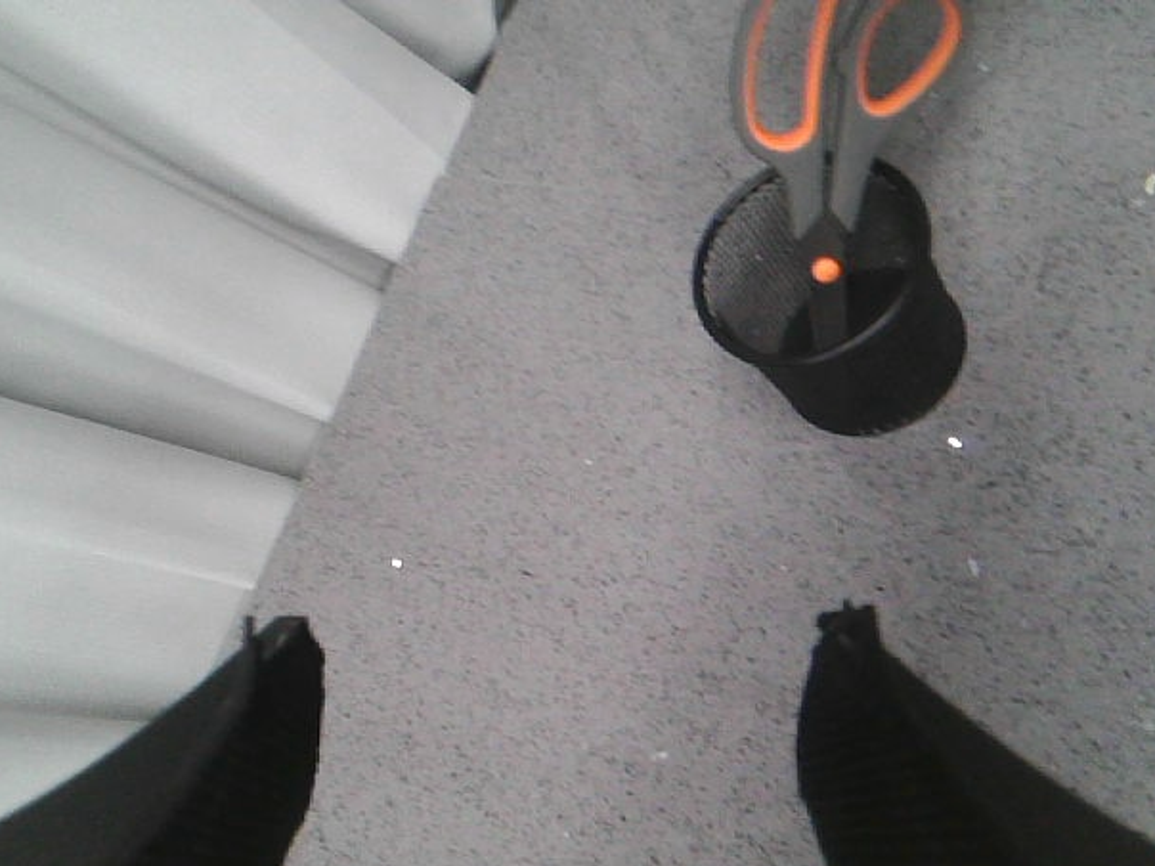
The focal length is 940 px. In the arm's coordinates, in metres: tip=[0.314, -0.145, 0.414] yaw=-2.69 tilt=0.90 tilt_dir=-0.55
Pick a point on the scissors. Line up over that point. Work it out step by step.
Scissors: pixel (825, 201)
Going straight down, the gripper lands at: (991, 761)
Error right in the picture ≈ -0.017 m
Error up in the picture ≈ 0.195 m
Picture right, in the arm's axes = (cos(yaw), sin(yaw)) = (cos(-2.69), sin(-2.69)) = (-0.900, -0.436)
Picture up, in the arm's axes = (-sin(yaw), cos(yaw)) = (0.436, -0.900)
Move = error right * picture right + error up * picture up = -0.017 * (-0.900, -0.436) + 0.195 * (0.436, -0.900) = (0.100, -0.168) m
Goal = tip + move = (0.314, -0.145) + (0.100, -0.168) = (0.414, -0.313) m
Length of the move = sqrt(0.100^2 + (-0.168)^2) = 0.196 m
Lined up before the move (within 0.02 m)? 0.196 >= 0.02, so no
